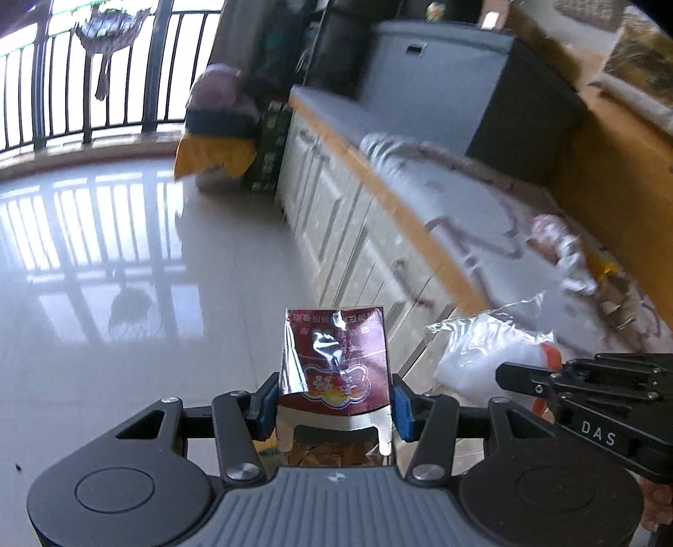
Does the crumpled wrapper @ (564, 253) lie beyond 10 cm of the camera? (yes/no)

Yes.

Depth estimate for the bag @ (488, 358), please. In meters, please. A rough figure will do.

0.21 m.

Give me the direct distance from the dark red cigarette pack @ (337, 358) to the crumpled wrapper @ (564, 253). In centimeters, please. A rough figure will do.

40 cm.

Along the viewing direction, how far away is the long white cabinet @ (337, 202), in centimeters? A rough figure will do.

74 cm.

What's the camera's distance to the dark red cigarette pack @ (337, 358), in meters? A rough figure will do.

0.14 m.

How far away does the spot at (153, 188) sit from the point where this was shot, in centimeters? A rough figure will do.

126 cm.

